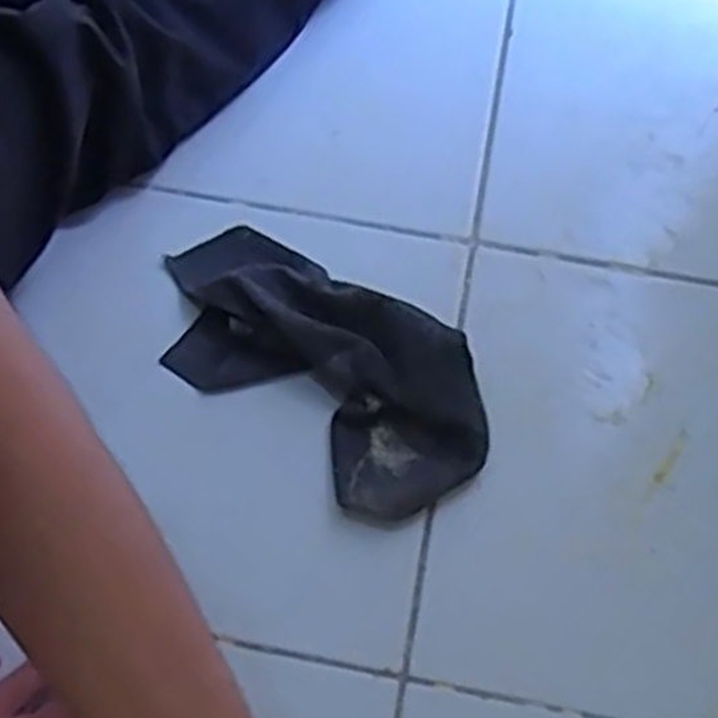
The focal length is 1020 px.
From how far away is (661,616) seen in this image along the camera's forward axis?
592 millimetres

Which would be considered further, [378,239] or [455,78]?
[455,78]

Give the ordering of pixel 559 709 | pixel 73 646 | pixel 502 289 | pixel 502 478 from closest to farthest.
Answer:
pixel 73 646 < pixel 559 709 < pixel 502 478 < pixel 502 289

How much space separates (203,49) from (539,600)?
417 millimetres

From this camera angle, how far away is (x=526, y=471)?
628mm

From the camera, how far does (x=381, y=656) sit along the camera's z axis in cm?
57.0

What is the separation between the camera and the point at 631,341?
2.212ft

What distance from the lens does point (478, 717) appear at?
557mm

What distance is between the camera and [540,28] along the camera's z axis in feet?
2.677

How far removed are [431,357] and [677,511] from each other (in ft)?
0.572

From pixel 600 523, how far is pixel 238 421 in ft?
0.753

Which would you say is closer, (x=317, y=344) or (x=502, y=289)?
(x=317, y=344)

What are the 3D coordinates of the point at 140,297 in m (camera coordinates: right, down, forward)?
(-0.145, -0.040, 0.672)

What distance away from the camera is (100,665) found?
1.206 ft

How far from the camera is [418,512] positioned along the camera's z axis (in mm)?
608

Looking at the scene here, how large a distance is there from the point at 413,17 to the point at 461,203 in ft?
0.665

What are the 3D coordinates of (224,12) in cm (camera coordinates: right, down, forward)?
(-9.2, -23.8, 70.1)

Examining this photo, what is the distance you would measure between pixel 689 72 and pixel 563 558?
0.394m

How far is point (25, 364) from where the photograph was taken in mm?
366

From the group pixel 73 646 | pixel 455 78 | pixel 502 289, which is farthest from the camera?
pixel 455 78

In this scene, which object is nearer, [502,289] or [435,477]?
[435,477]

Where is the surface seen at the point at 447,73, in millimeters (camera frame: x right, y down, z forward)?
(69, -221, 797)

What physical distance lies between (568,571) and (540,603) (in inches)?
1.05
